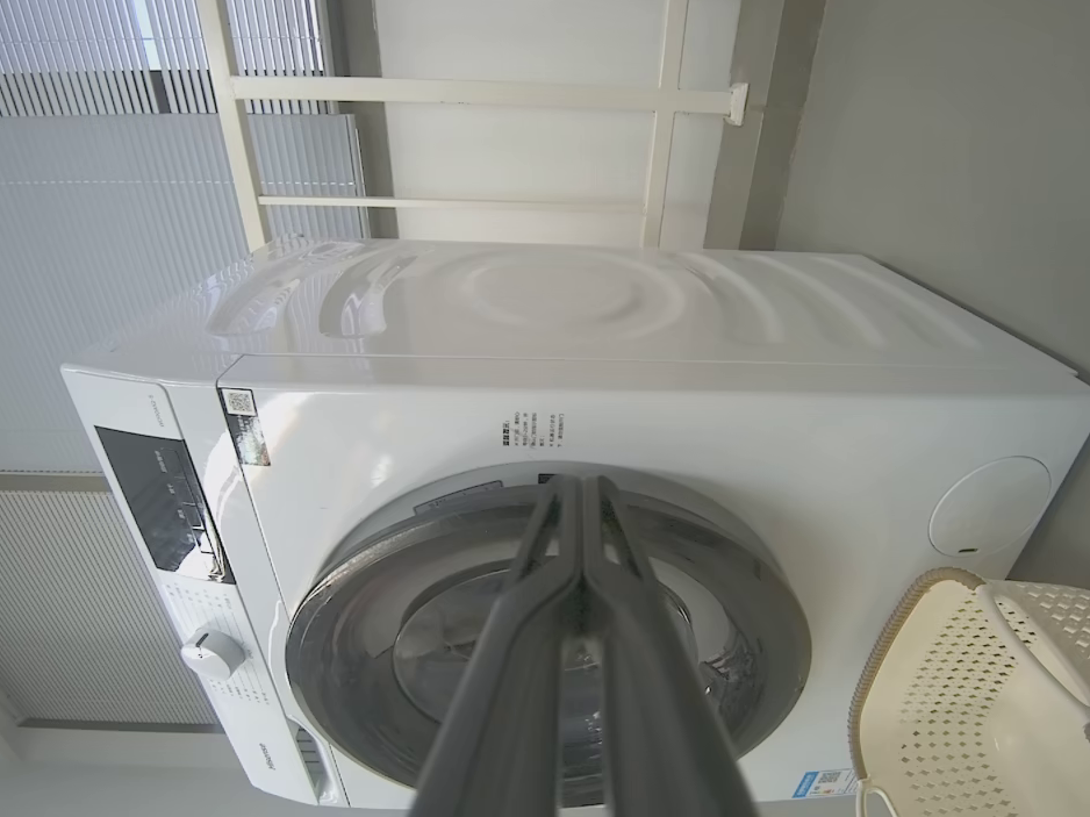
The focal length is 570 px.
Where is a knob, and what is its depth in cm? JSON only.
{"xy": [212, 653], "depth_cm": 51.4}
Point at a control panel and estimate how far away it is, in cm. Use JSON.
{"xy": [163, 502], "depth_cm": 44.7}
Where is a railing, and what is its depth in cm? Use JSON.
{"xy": [473, 90], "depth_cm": 99.9}
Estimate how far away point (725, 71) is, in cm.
106.8
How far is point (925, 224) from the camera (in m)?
0.652
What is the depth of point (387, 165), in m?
1.087
